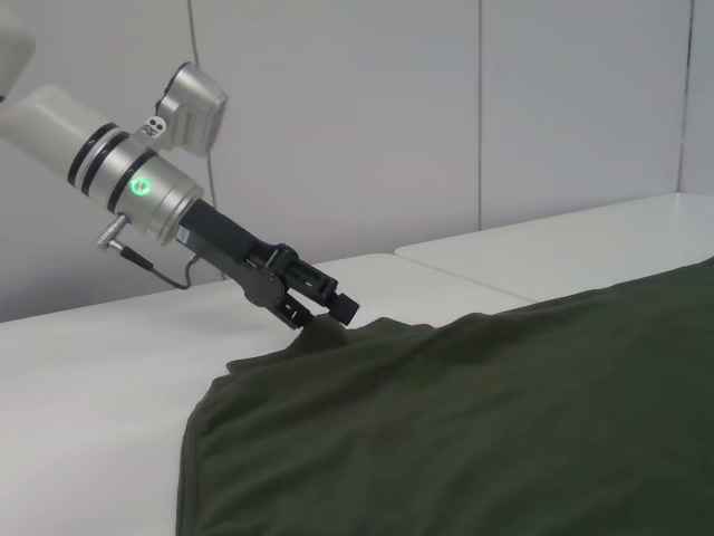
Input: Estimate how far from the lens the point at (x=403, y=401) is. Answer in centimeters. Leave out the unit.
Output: 45.9
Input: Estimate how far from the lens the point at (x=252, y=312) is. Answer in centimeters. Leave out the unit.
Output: 69.2
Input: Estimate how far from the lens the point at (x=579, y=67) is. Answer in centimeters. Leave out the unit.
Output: 104.7
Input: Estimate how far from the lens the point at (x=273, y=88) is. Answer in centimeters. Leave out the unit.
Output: 85.5
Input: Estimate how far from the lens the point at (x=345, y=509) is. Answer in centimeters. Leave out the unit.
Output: 34.8
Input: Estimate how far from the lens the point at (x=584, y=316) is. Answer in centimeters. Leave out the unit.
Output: 61.9
